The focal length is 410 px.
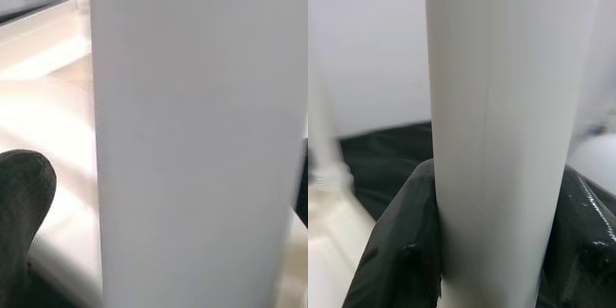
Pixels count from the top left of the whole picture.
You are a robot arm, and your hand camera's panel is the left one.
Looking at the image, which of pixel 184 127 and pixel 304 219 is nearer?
pixel 184 127

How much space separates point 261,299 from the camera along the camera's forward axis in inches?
3.05

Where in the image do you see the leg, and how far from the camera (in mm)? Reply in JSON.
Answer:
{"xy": [203, 135], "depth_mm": 59}

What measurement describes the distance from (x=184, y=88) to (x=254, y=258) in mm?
35

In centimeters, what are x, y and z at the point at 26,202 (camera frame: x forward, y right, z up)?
(8.1, -2.6, -1.0)

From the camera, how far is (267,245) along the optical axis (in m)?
0.07

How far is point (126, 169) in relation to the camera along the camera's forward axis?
0.06m

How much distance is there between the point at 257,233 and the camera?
0.235ft

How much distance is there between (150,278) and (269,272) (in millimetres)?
23

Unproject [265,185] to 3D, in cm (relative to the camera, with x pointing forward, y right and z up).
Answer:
(6.8, 1.8, -0.5)

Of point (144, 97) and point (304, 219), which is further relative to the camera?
point (304, 219)

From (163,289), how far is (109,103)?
1.33 inches

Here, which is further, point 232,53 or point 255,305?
point 255,305

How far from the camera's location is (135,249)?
2.68 inches

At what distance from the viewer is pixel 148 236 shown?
0.217 feet

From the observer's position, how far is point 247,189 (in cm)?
6.6

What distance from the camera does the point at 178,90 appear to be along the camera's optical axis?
55 millimetres
